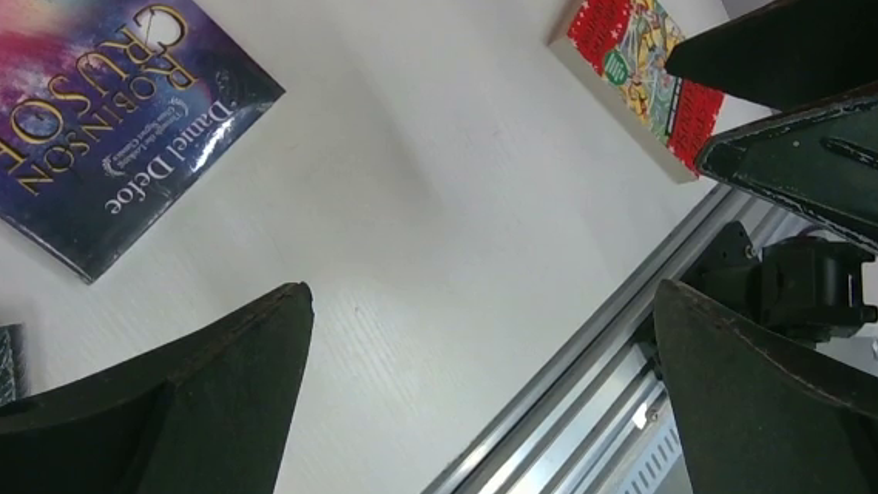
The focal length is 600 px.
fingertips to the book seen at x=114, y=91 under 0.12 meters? no
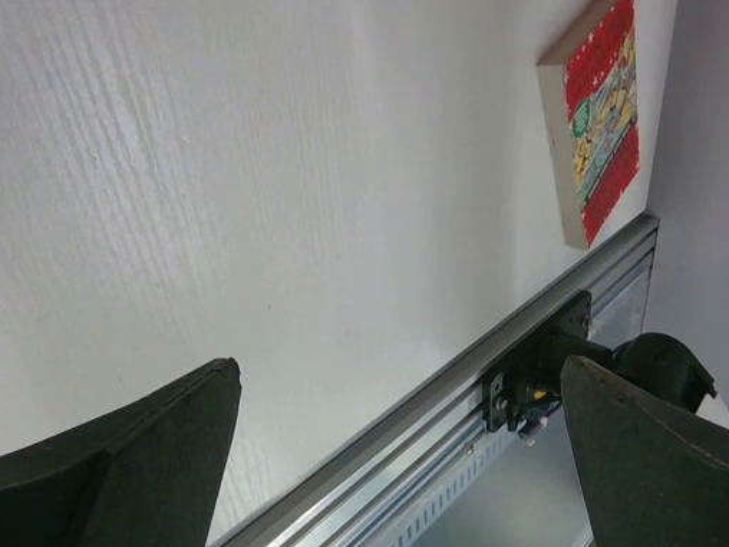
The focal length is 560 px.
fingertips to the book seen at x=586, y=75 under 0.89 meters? yes
